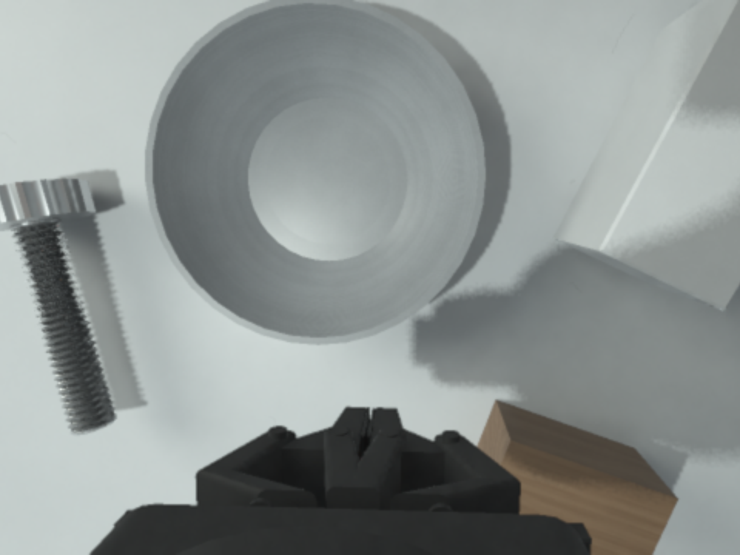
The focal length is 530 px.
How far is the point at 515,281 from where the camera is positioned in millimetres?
241

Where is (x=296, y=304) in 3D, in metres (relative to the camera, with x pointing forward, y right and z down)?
(0.232, -0.032, 0.012)

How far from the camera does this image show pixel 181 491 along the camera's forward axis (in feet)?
0.898

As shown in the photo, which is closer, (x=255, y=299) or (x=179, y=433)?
(x=255, y=299)

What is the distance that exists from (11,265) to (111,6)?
132mm

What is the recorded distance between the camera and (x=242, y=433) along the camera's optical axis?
266mm

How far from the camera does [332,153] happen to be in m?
0.237

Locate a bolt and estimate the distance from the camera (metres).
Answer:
(51,282), 0.233 metres

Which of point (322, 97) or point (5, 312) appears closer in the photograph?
point (322, 97)

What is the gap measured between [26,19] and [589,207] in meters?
0.262

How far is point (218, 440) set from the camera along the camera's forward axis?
10.53 inches

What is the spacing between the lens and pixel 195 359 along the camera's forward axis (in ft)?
0.861

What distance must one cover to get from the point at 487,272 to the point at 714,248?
94mm

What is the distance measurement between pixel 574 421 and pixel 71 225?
25.9 centimetres

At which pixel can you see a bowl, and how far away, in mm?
(315, 170), 239 mm

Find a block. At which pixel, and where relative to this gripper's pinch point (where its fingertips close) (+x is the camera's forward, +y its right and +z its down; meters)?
(580, 480), offset (0.051, 0.084, 0.032)

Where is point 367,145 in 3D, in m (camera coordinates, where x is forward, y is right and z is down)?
(0.235, -0.001, -0.059)

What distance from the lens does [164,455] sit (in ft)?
0.891

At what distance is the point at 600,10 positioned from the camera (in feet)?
0.726
